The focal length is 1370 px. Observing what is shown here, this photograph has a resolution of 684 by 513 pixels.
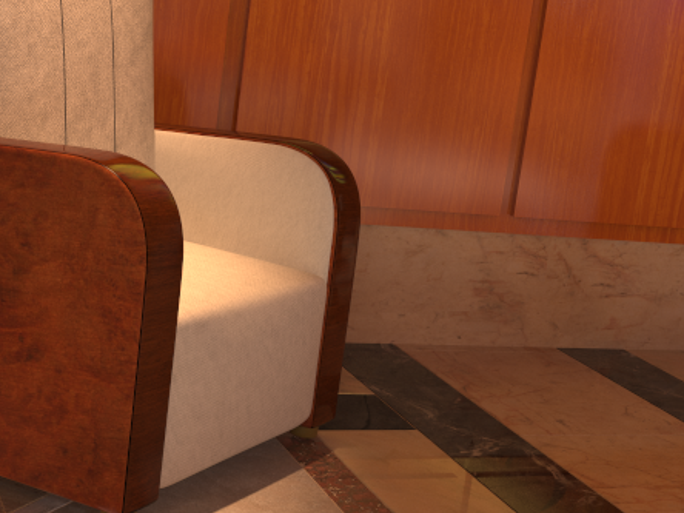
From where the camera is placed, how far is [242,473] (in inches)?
101

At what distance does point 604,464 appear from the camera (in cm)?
287

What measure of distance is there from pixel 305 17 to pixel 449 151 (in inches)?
20.5

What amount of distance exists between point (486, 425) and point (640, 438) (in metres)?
0.37

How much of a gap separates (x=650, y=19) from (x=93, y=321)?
6.77ft

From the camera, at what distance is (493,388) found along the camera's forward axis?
131 inches

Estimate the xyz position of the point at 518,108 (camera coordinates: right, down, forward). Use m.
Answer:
(0.47, -0.39, 3.59)

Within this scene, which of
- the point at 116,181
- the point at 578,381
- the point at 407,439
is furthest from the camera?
the point at 578,381

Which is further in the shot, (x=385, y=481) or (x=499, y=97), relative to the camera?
(x=499, y=97)

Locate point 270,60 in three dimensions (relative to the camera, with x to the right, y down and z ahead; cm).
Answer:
(-17, -47, 330)

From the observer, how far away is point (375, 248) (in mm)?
3552

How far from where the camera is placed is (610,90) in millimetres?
3652

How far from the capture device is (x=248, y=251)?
8.97ft

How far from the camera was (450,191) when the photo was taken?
355 cm

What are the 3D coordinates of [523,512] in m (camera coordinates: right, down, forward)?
(0.34, 0.48, 2.54)

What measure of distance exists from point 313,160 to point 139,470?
75cm

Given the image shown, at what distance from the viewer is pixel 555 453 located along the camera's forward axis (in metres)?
2.90

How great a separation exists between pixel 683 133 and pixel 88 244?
2.13m

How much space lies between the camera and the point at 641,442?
305 centimetres

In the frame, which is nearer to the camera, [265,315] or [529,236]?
[265,315]

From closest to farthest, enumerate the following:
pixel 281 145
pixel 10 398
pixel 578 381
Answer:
pixel 10 398 → pixel 281 145 → pixel 578 381

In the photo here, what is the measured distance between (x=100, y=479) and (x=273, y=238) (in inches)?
27.4

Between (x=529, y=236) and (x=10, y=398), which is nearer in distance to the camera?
(x=10, y=398)
